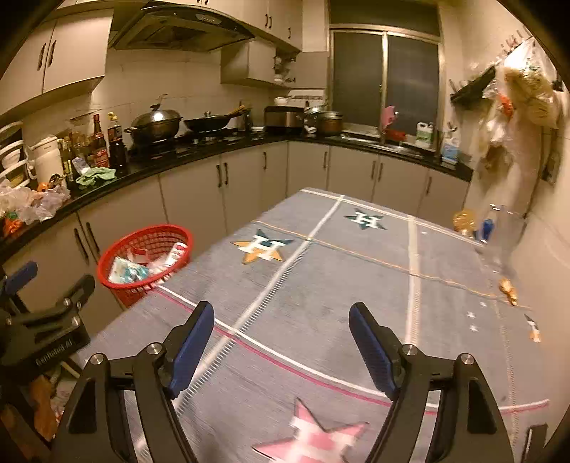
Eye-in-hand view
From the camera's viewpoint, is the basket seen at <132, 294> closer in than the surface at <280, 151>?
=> Yes
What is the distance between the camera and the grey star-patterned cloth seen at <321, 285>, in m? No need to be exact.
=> 0.31 metres
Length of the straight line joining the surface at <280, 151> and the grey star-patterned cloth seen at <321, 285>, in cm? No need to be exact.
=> 146 centimetres
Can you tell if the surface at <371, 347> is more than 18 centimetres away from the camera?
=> No
